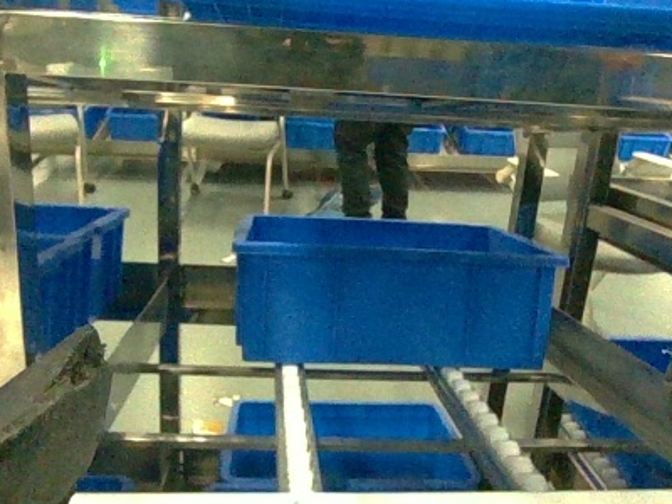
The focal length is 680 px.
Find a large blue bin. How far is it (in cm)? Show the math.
Pixel: (331, 289)
Edge pixels: (237, 287), (549, 298)
Size in pixels = √((549 − 237)² + (298 − 287)²) = 312 px
Real size ≈ 43.8 cm
Depth = focal length × real size ÷ size in pixels = 680 × 43.8 ÷ 312 = 95.5 cm
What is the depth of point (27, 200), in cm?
45.2
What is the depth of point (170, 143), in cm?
110.4
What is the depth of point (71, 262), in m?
0.866
